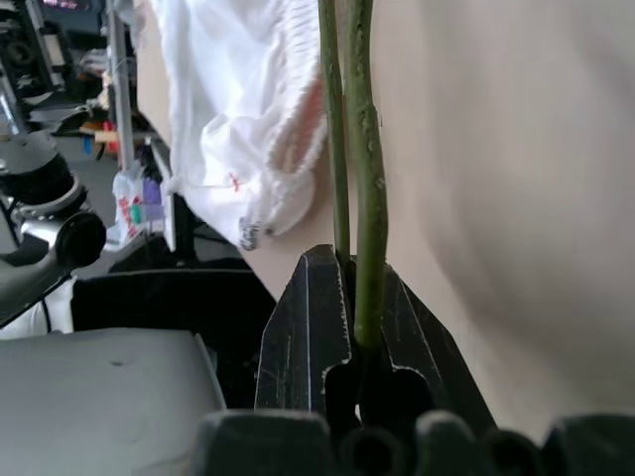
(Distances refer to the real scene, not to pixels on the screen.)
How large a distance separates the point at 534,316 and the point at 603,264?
21mm

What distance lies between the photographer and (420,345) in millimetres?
62

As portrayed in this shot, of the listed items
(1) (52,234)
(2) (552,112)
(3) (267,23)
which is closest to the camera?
(2) (552,112)

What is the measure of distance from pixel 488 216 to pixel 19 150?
1.298 ft

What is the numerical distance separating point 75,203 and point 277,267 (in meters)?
0.31

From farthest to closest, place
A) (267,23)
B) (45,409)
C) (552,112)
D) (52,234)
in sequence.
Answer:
(52,234), (45,409), (267,23), (552,112)

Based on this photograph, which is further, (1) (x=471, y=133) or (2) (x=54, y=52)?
(2) (x=54, y=52)

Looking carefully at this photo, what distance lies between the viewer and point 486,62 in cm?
9.7

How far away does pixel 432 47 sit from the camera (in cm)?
11.0

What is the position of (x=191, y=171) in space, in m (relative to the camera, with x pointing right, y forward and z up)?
(-0.097, 0.315, 0.053)

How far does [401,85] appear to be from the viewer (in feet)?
0.40

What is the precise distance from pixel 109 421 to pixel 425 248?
0.23m

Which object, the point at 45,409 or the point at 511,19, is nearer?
the point at 511,19

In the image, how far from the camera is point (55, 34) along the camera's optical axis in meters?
0.25

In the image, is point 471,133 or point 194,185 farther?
point 194,185

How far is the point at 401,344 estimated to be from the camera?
0.06 metres

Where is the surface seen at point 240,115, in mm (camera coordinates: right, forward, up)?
(-39, 211, 66)

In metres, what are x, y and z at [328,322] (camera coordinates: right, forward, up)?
(0.003, 0.063, -0.014)

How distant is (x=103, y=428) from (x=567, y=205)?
0.901 feet

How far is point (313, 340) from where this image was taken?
0.198 feet

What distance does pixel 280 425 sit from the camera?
47 mm

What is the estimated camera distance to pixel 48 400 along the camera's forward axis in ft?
0.83

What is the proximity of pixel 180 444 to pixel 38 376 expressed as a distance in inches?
4.47
